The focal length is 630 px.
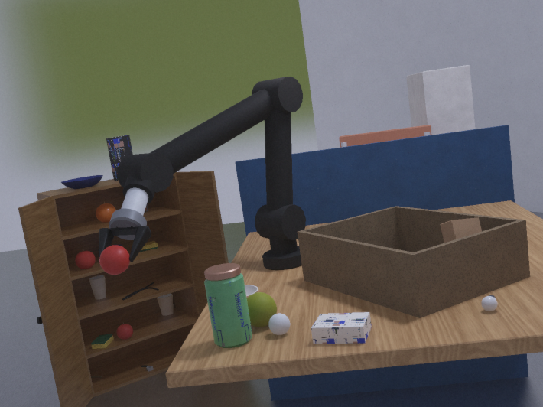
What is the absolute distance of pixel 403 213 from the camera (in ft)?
5.197

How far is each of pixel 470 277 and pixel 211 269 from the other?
1.623ft

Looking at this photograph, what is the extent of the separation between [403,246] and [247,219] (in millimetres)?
701

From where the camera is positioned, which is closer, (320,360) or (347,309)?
(320,360)

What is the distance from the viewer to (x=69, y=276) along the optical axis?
245.0 cm

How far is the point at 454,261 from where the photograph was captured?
1.185 meters

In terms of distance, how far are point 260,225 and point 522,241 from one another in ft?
2.149

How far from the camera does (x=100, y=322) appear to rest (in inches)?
109.70

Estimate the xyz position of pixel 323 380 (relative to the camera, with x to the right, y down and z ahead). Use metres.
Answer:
(0.184, 0.629, 2.242)

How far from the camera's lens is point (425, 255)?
114.9 centimetres

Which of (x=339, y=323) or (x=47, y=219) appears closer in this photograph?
(x=339, y=323)

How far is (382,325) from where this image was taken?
1.144 metres

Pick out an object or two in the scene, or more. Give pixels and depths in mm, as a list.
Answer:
- box (341, 328): 1082 mm
- ball (261, 308): 1196 mm
- bulb (489, 303): 1123 mm
- jar (228, 305): 1123 mm

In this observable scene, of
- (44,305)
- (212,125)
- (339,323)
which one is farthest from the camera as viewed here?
(44,305)

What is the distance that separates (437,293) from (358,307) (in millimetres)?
166

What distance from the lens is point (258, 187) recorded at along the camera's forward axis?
84.51 inches

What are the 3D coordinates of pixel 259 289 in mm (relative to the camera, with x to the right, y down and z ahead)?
(-28, 201, 1481)

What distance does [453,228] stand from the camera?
1.267 metres
